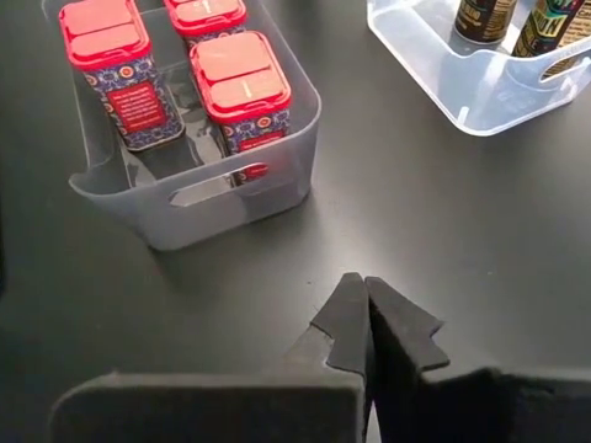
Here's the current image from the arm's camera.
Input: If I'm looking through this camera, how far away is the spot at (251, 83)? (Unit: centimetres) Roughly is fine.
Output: Its depth is about 24 centimetres.
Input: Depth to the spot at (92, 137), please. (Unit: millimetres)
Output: Roughly 282 millimetres from the viewpoint.
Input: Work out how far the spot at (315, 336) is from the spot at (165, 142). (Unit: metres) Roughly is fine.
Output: It comes to 0.30 metres.
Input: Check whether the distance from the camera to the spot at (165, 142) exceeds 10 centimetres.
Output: Yep
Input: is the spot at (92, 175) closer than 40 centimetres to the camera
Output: Yep
